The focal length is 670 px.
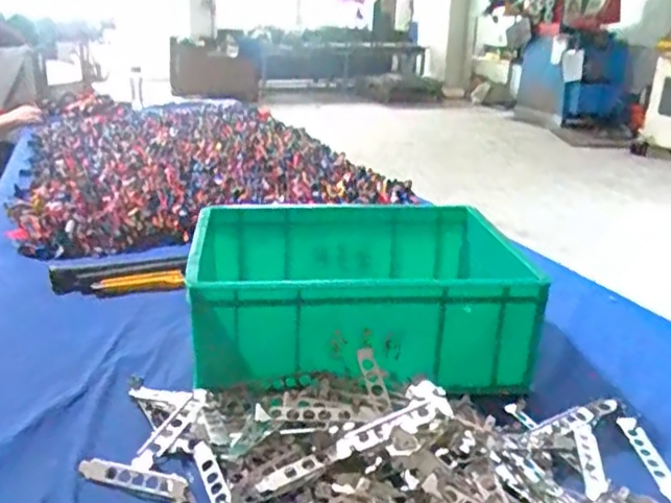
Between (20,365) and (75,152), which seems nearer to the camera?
(20,365)

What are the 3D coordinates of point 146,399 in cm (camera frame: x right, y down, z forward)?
(-21.5, 16.8, 75.2)

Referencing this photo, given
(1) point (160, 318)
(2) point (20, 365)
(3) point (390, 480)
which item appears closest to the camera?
(3) point (390, 480)

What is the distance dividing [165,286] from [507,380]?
0.55 m

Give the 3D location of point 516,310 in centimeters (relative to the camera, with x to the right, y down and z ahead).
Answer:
(20.4, 6.7, 77.7)

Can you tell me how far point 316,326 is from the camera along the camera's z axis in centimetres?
75.6

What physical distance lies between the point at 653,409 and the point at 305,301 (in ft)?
1.36

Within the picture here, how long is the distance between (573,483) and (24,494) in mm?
512

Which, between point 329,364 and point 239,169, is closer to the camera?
point 329,364

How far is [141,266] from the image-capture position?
1105 mm

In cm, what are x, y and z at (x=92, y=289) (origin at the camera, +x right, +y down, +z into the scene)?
(-39.5, 6.2, 106.9)

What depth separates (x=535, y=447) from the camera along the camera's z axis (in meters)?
0.68

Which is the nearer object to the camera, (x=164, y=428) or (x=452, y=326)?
(x=164, y=428)

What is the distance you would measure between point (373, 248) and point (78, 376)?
0.48 meters

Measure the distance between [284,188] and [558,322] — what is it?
0.82 metres

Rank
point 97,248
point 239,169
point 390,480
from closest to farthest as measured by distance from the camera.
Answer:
point 390,480 → point 97,248 → point 239,169

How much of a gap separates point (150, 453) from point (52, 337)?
34.3 centimetres

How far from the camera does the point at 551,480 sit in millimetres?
622

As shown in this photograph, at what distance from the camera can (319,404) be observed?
2.208 ft

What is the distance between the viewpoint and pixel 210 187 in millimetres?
1584

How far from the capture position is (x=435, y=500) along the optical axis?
567mm

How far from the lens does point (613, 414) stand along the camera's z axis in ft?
2.49

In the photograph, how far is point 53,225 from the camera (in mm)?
1215
